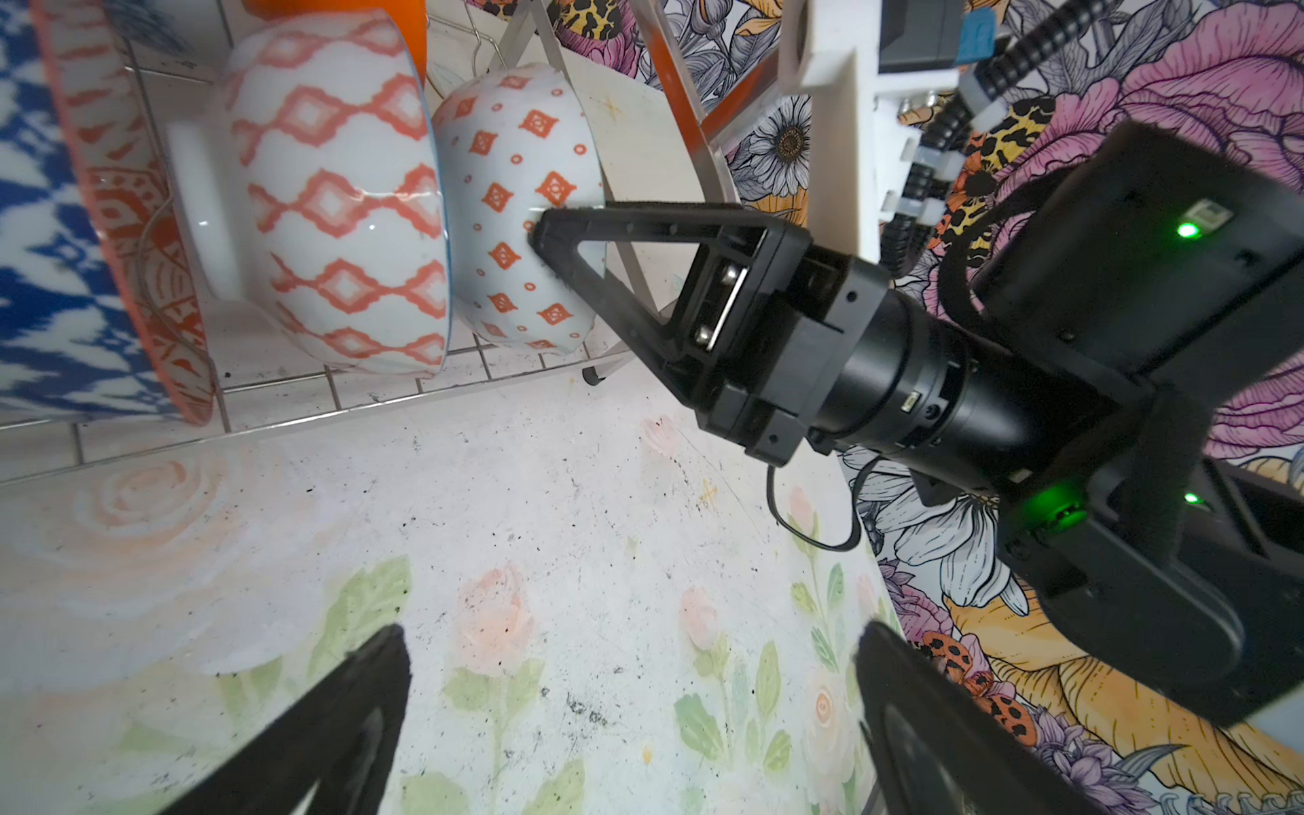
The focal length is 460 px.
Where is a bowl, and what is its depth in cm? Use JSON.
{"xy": [305, 157], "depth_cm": 11.5}
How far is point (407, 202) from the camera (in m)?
0.125
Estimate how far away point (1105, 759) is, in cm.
49.3
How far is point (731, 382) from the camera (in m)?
0.146
